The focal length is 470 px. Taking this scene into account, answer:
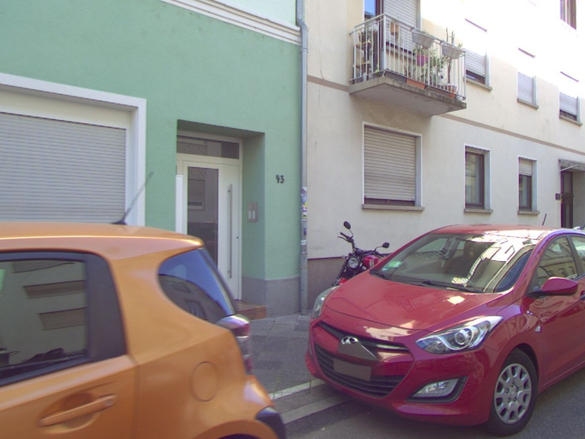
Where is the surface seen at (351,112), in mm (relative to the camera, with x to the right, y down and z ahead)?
(1030, -1799, 8185)

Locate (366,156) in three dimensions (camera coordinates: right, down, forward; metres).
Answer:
(1.38, -1.11, 8.66)

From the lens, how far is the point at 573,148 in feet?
49.1

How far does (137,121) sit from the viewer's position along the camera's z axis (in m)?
5.69

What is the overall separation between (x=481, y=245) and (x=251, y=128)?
368cm

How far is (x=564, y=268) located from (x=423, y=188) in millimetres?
5360

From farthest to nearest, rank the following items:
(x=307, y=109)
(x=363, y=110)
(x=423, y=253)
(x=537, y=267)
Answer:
1. (x=363, y=110)
2. (x=307, y=109)
3. (x=423, y=253)
4. (x=537, y=267)

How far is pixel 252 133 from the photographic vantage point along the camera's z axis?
7.21m

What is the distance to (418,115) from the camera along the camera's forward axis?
31.3 feet

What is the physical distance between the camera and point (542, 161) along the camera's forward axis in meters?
13.4

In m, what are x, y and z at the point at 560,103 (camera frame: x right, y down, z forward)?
(8.17, -3.39, 14.34)

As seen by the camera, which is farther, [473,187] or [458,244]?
[473,187]

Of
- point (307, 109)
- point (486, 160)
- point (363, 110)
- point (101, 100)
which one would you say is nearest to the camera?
point (101, 100)

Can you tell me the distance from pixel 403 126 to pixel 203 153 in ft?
13.9

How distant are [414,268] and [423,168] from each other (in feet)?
18.5

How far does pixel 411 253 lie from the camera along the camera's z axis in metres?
4.78

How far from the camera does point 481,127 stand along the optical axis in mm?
11199

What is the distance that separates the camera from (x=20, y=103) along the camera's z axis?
5.02 m

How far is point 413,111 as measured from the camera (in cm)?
942

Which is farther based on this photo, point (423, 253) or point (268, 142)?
point (268, 142)

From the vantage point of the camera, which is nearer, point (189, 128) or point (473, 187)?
point (189, 128)

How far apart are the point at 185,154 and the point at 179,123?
483 millimetres

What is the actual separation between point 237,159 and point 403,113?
3724mm
